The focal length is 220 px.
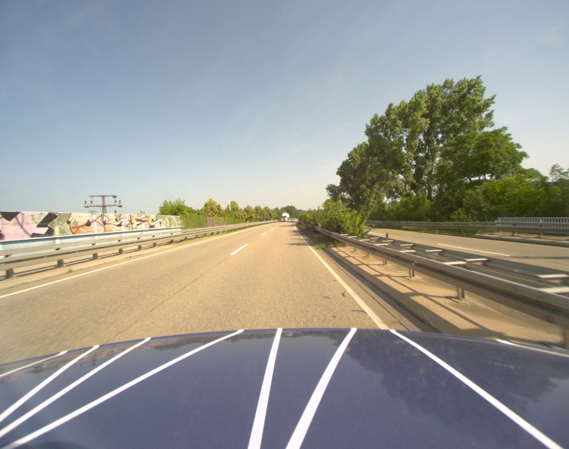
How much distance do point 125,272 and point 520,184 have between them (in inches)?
1066

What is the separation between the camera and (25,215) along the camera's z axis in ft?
28.0

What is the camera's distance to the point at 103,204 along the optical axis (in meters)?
40.2

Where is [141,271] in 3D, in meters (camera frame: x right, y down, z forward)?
(-4.90, 1.58, 7.40)

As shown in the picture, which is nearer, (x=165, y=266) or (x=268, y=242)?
(x=165, y=266)

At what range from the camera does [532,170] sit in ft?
77.2

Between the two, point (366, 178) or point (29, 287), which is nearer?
point (29, 287)

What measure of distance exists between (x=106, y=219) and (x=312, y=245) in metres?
12.2

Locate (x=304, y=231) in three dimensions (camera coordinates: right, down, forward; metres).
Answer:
(2.14, 0.80, 24.13)

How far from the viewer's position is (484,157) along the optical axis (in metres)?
22.9

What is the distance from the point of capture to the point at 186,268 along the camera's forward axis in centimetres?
764

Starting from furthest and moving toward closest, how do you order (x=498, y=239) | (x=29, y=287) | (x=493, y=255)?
(x=498, y=239), (x=493, y=255), (x=29, y=287)

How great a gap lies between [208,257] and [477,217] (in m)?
22.6

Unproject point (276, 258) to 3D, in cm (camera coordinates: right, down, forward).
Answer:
(-34, 139, 903)

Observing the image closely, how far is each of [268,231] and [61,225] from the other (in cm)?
1930

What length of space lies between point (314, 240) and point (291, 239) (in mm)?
3533

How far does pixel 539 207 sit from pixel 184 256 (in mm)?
26397

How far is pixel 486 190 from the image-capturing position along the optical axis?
62.4ft

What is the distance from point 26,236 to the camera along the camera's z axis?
8.56 meters

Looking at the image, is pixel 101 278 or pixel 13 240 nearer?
pixel 101 278

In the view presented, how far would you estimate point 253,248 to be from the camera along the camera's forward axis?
12.7 metres

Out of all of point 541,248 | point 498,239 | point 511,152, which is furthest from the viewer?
point 511,152

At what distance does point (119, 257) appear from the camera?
9.65 meters
